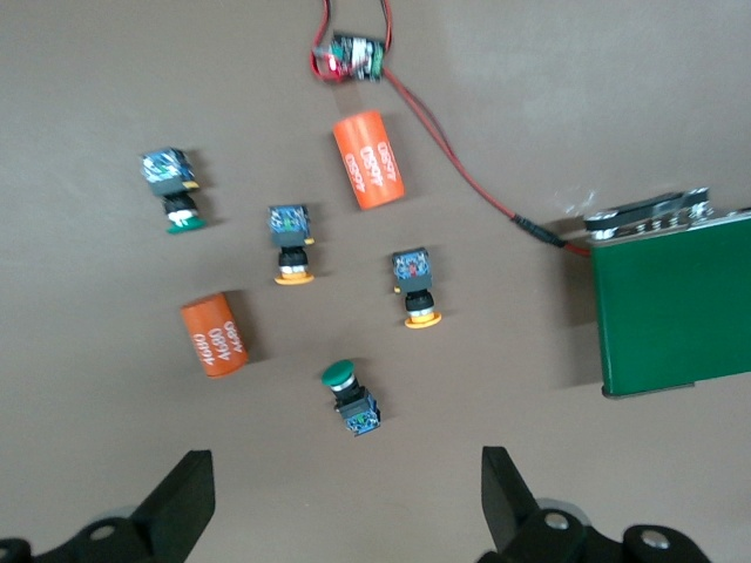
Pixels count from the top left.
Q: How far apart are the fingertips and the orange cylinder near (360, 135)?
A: 31.0 cm
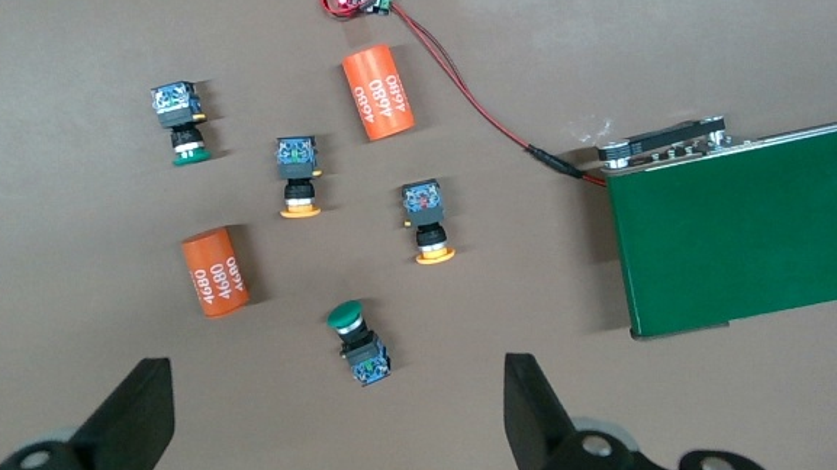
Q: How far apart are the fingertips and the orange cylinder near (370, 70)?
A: 37.2 cm
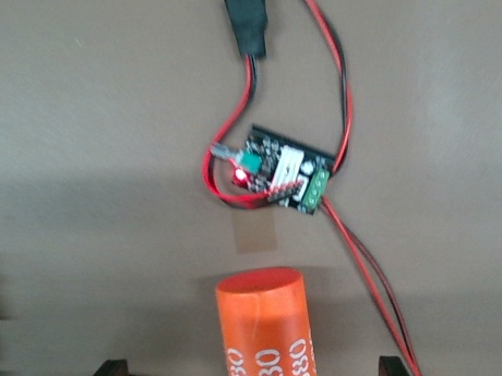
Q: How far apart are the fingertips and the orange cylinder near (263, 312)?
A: 3.9 cm
